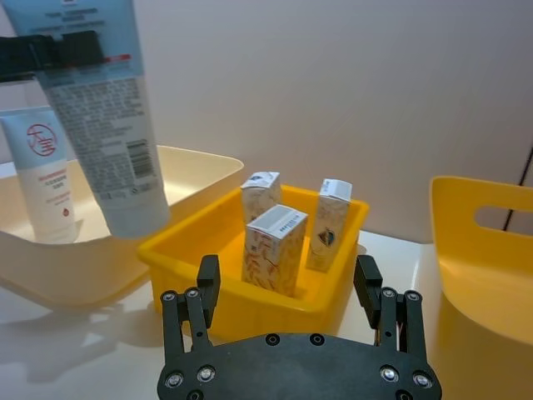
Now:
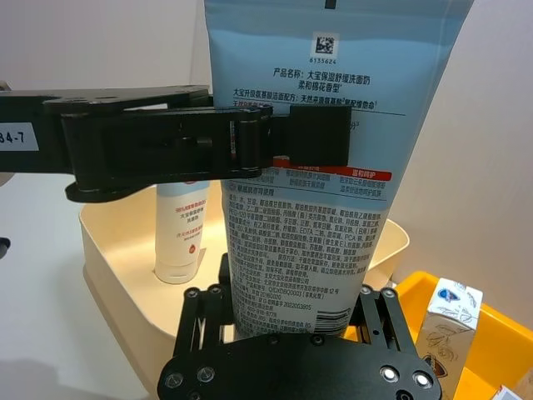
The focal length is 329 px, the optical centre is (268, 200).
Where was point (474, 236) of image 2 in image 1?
[283, 148]
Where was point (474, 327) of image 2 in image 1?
[268, 186]
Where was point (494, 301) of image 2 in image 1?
[307, 189]
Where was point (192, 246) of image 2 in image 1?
[65, 210]
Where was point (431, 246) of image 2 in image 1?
[261, 166]
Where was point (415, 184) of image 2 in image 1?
[238, 124]
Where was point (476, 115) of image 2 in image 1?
[258, 62]
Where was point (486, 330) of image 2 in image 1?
[297, 202]
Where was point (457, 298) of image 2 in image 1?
[261, 178]
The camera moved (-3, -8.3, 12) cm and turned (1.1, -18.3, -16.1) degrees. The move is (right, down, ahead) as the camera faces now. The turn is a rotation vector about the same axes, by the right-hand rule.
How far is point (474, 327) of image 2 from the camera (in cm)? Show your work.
Match in image 1: (268, 186)
Lens distortion: small
Corrected for the turn = (268, 186) rotated by (-1.1, 18.3, 16.1) degrees = (379, 208)
Disparity in y = 208 - 327 = -119 px
Pixels from centre = 208 - 200 = 8 px
Depth = (focal length * move down - pixels from centre * move ahead) / disparity = (329 * (-8.3) - 8 * 12) / (-119) = (-2730.7 - 96) / (-119) = -2826.7 / (-119) = 23.8 cm
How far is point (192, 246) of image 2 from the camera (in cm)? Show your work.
Match in image 1: (65, 210)
Lens distortion: small
Corrected for the turn = (65, 210) rotated by (-1.1, 18.3, 16.1) degrees = (192, 179)
Disparity in y = 179 - 246 = -67 px
Pixels from centre = 179 - 200 = -21 px
Depth = (focal length * move down - pixels from centre * move ahead) / disparity = (329 * (-8.3) - (-21) * 12) / (-67) = (-2730.7 - (-252)) / (-67) = -2478.7 / (-67) = 37.0 cm
